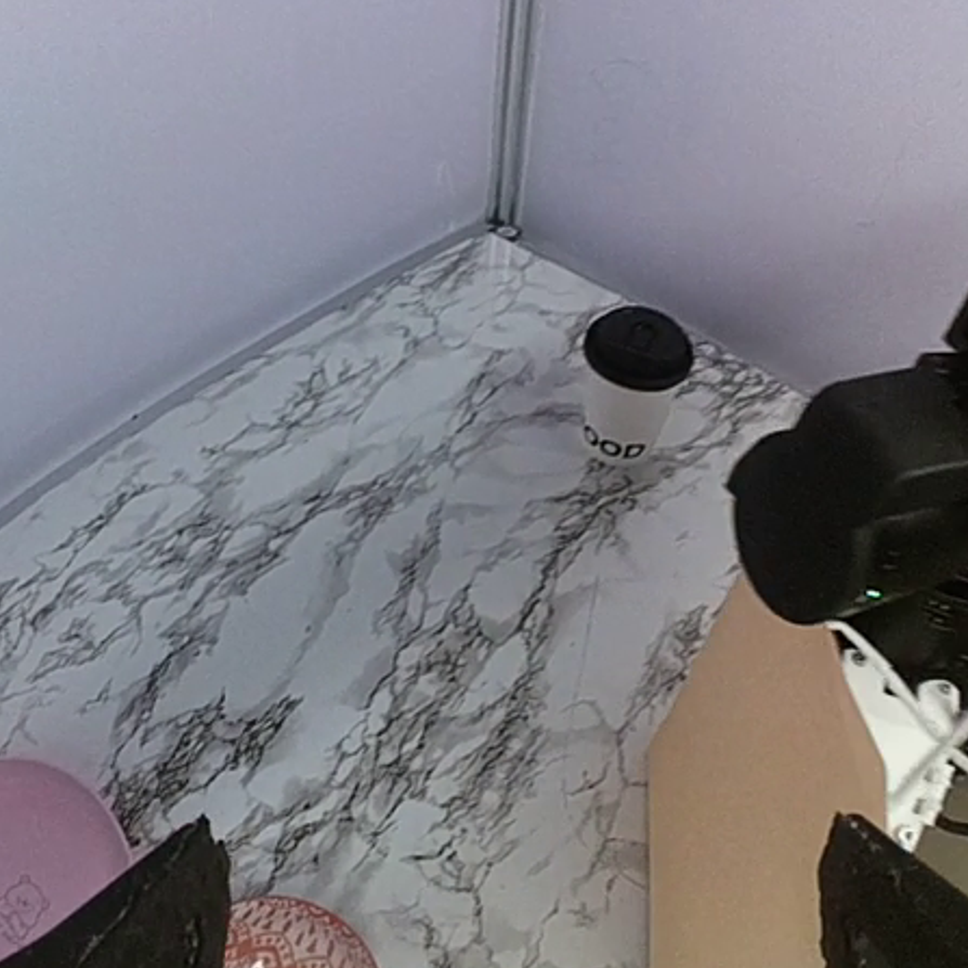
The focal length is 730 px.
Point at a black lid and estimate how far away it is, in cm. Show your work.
Location: (639, 347)
Opposite edges: (585, 348), (691, 348)
Size in pixels = 691 - 585 = 106 px
Real size: about 8.5 cm
Depth = focal length * real size / size in pixels = 730 * 8.5 / 106 = 58.5 cm
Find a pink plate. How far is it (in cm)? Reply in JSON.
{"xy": [9, 845], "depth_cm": 36.9}
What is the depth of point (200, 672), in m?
0.479
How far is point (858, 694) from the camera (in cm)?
23.9
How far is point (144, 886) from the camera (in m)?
0.072
